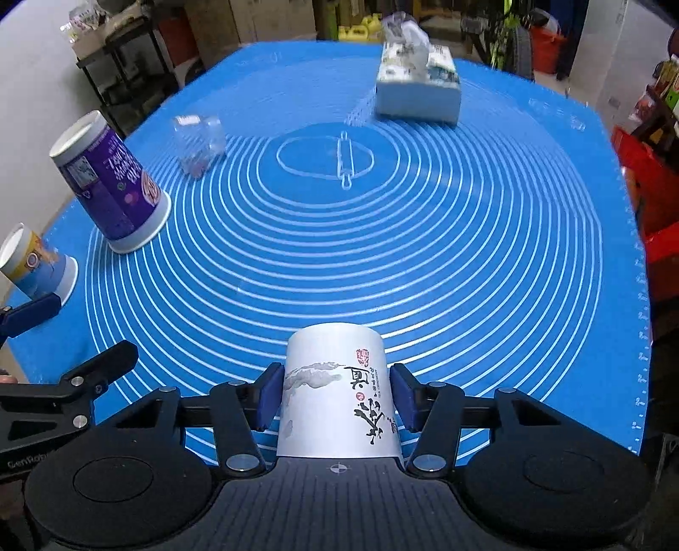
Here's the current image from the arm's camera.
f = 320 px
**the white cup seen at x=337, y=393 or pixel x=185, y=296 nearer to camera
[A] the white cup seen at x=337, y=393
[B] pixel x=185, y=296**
[A] the white cup seen at x=337, y=393

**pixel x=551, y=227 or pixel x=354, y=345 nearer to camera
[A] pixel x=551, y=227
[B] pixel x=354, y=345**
[B] pixel x=354, y=345

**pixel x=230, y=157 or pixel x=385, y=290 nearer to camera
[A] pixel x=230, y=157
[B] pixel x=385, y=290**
[B] pixel x=385, y=290

